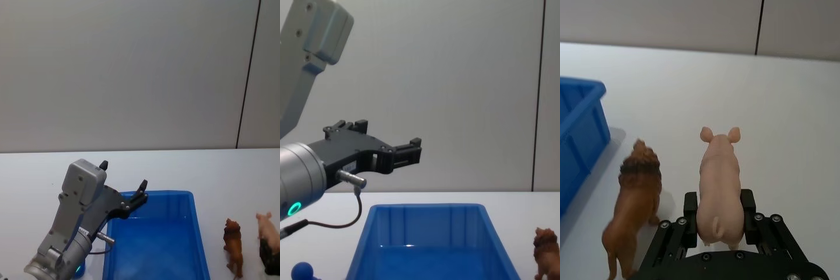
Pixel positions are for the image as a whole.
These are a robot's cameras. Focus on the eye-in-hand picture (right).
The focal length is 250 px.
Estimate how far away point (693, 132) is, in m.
0.32
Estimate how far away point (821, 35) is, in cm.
45.9
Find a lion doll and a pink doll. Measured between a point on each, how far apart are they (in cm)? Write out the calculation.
Lion doll: pixel (637, 198), depth: about 18.6 cm
Pink doll: pixel (719, 171), depth: about 16.6 cm
Offset across the image: about 6.5 cm
Depth offset = 18.6 - 16.6 = 2.0 cm
Distance = sqrt(offset across the image^2 + depth offset^2) = sqrt(6.5^2 + 2.0^2) = 6.8 cm
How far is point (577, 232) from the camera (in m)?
0.22
